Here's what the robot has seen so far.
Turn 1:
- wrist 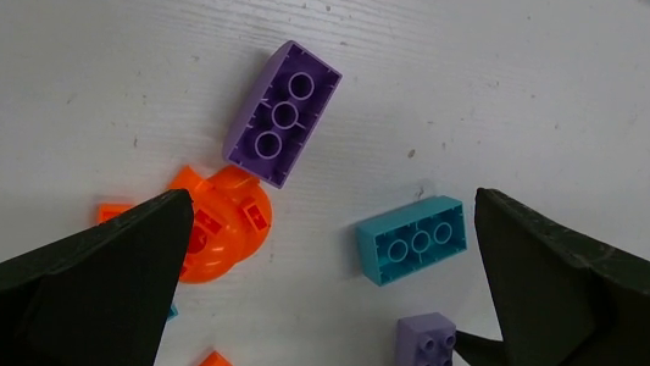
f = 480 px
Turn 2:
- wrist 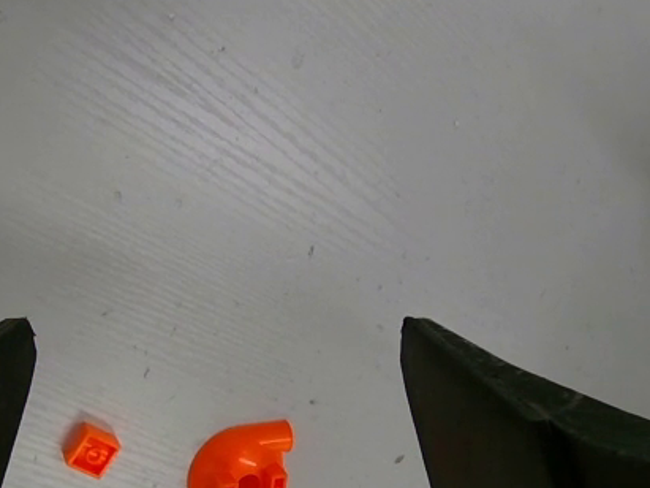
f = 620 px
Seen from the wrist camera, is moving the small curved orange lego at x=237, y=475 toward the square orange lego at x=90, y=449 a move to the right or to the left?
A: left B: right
A

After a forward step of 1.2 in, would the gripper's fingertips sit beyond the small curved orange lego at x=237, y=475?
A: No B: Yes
B

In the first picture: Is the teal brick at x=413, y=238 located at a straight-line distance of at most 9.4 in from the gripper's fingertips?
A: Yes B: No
A

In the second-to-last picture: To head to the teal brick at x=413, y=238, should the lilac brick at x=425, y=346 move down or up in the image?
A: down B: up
B

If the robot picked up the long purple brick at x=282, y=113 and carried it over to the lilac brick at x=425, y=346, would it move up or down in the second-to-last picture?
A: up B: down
B

